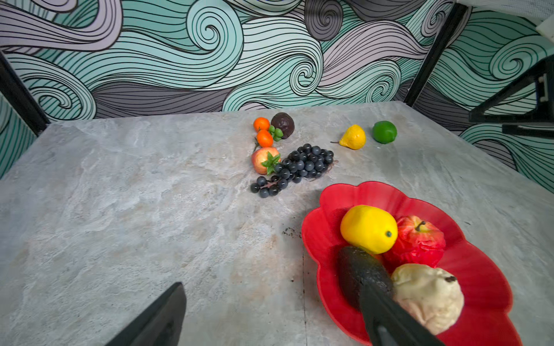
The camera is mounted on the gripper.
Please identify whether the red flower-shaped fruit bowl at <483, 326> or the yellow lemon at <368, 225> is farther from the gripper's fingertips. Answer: red flower-shaped fruit bowl
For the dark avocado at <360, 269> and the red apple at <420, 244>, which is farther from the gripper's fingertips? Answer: red apple
